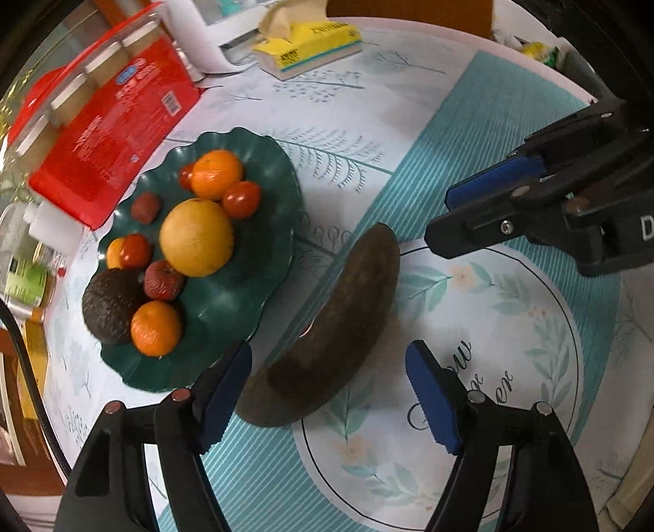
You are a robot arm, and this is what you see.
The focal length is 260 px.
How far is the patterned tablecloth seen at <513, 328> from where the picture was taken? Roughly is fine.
Roughly 0.13 meters.
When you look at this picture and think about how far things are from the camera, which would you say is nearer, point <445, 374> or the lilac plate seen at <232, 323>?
This image doesn't seem to have a lilac plate in it.
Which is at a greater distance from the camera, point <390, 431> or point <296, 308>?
Point <296, 308> sits farther back.
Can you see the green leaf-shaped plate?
Yes.
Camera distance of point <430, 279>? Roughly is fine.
Around 0.15 meters.
